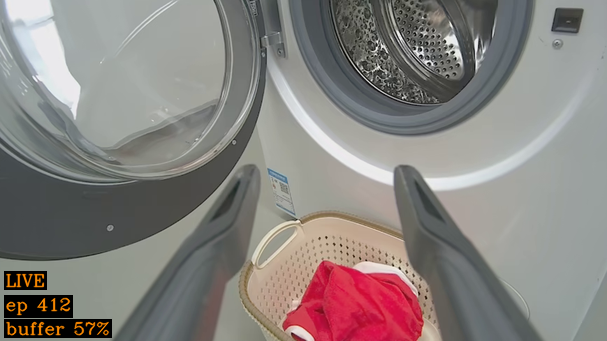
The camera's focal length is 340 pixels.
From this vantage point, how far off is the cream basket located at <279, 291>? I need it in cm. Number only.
56.6
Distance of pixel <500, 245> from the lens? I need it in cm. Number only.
43.6
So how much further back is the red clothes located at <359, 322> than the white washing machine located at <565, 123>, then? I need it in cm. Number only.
15.1
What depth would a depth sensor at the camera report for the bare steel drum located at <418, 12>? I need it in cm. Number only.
41.4
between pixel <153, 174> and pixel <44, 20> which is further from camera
pixel <153, 174>
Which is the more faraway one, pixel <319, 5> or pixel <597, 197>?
pixel <319, 5>
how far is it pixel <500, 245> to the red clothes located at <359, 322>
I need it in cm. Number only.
21.7
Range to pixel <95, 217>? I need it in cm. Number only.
38.0
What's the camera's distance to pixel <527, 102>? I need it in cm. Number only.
35.2
